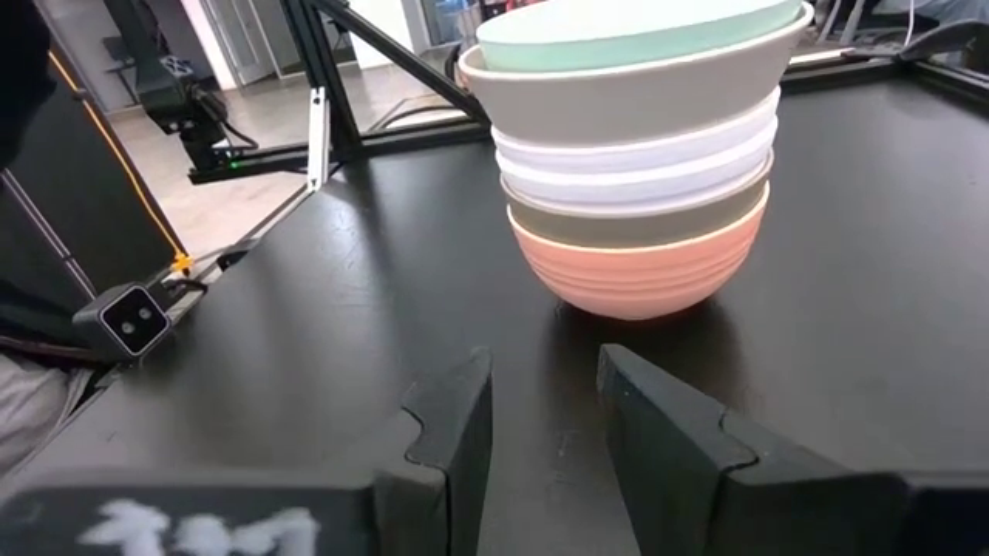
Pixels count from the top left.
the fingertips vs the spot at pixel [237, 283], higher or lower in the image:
Lower.
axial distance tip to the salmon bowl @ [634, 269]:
5.8 in.
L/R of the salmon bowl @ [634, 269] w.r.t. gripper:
Right.
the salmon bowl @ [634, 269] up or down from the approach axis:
Down.
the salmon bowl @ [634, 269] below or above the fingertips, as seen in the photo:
Above.
